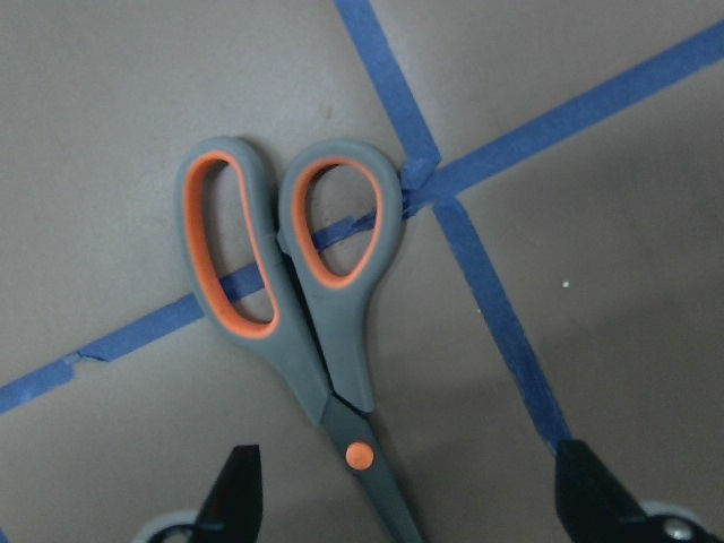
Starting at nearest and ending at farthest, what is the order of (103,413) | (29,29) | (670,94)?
(670,94)
(29,29)
(103,413)

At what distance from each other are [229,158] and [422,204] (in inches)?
2.62

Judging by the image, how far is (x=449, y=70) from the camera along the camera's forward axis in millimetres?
165

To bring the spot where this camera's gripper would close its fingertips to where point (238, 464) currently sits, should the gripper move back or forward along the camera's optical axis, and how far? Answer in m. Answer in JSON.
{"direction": "back", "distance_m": 0.027}

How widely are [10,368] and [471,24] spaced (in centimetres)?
21.7

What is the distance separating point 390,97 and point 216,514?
129 millimetres

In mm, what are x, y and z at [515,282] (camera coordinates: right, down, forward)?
(49, 4, 174)

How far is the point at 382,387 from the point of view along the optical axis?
0.189 metres

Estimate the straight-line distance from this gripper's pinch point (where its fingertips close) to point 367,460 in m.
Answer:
0.033

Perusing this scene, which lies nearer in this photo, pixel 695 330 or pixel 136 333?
pixel 695 330

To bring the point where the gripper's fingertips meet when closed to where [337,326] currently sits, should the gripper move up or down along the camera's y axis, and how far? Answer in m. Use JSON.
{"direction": "up", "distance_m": 0.039}

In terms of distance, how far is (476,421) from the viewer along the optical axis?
0.186m

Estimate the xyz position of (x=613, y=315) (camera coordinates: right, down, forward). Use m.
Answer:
(0.081, 0.015, 0.172)

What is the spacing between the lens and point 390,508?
19.4cm

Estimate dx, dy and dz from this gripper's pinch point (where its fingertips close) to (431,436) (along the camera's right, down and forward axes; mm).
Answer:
(11, 1, 29)

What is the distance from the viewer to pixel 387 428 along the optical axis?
19.1cm

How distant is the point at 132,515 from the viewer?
0.707 ft

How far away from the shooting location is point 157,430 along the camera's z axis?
0.206 meters

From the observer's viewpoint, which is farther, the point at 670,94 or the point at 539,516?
the point at 539,516

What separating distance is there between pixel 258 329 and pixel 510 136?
0.353ft

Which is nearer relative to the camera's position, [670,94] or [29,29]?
[670,94]

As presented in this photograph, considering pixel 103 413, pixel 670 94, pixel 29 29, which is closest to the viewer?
pixel 670 94

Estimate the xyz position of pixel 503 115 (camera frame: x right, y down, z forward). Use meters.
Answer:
(0.043, -0.049, 0.165)

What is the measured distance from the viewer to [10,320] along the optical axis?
0.207 m

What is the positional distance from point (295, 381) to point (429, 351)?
0.049 m

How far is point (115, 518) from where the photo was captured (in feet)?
0.713

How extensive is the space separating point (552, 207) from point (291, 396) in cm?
11.4
